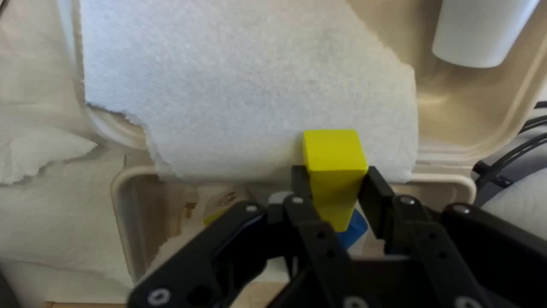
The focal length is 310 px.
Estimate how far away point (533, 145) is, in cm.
20.3
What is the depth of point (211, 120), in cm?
16.8
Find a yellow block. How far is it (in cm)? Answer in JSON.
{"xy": [335, 161], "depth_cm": 15.7}
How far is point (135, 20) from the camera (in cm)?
14.5
